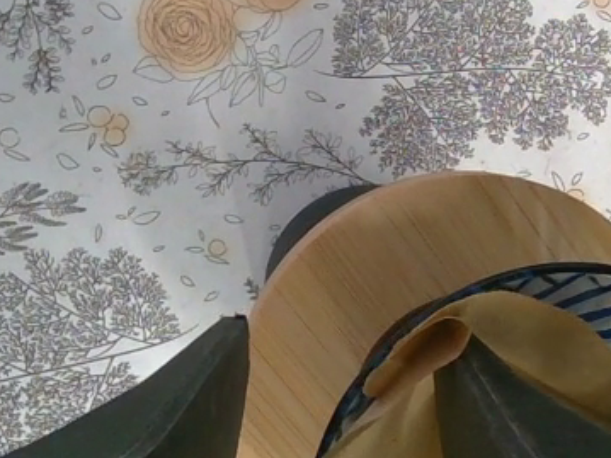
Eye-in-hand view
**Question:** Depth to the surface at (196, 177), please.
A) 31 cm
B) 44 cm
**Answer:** A

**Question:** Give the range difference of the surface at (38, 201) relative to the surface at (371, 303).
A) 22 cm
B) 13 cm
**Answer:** B

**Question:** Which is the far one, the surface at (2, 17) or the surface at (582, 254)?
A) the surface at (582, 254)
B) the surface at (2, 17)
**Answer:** B

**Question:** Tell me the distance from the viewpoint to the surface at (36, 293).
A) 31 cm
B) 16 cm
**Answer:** A

